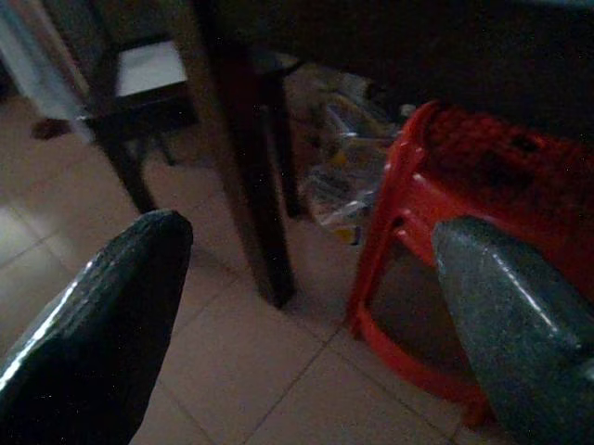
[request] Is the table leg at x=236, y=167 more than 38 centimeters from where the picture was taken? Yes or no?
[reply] yes
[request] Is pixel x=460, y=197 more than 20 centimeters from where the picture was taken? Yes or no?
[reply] yes
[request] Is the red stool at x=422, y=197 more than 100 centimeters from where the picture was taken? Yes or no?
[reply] no
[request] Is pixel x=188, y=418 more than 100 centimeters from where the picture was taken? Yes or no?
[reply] no
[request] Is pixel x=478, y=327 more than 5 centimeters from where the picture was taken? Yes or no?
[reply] yes
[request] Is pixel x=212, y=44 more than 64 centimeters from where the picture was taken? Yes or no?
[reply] no
